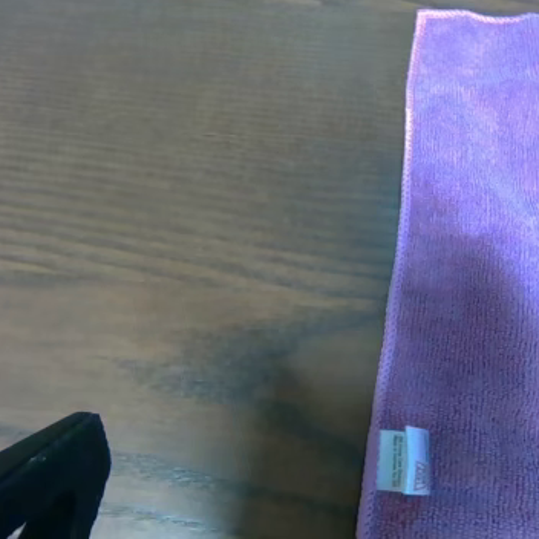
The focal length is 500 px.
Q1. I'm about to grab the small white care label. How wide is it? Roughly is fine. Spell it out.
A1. Two centimetres.

